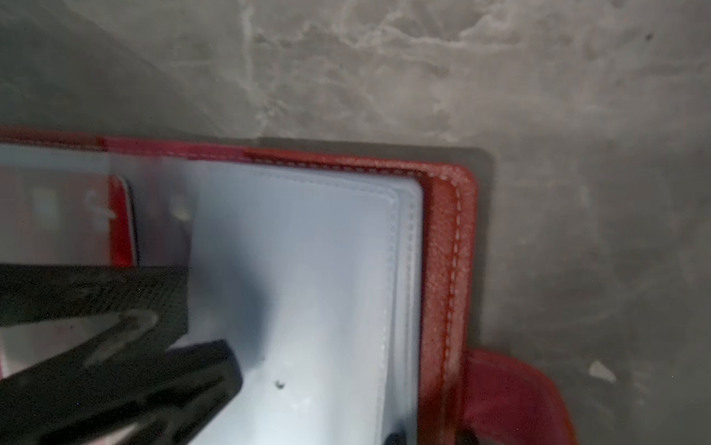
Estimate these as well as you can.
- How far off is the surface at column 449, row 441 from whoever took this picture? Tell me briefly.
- About 8.8 centimeters.
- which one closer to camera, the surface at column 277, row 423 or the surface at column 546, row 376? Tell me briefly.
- The surface at column 546, row 376 is closest.
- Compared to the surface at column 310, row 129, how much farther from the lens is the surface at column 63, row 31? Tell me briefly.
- Just about 2.7 centimeters.
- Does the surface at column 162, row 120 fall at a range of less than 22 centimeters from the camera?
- yes
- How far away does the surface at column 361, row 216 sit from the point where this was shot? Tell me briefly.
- 8.9 centimeters or so.
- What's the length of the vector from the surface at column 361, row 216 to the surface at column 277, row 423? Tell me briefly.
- Roughly 6.1 centimeters in a straight line.
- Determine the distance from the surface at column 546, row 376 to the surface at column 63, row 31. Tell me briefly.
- Approximately 15.3 centimeters.
